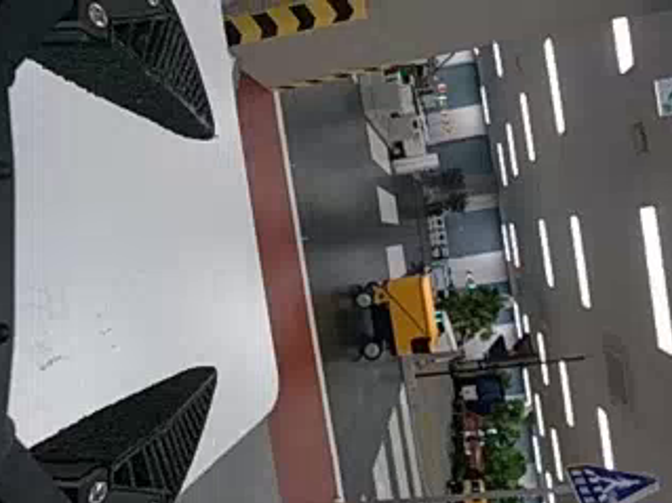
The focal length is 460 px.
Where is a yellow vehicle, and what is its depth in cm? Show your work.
Position in the image: (397, 299)
Edges: (393, 280), (402, 355)
Apparent size = √((402 - 393)² + (355 - 280)²) = 76 px
Real size ≈ 72.1 cm
Distance from the camera = focal length · real size / apparent size = 460 · 72.1 / 76 = 436.4 cm
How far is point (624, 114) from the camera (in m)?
4.105
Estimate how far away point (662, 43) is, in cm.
322.6
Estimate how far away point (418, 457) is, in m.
6.433
